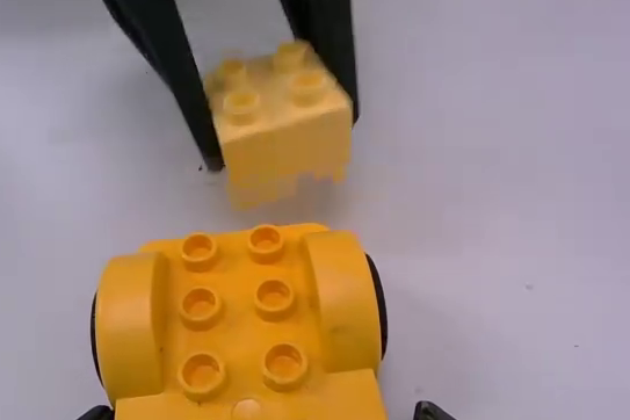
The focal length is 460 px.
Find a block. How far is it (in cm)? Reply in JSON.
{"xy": [280, 107], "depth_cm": 11.3}
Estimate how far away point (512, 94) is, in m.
0.173
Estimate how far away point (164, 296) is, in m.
0.097
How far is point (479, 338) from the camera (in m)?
0.113
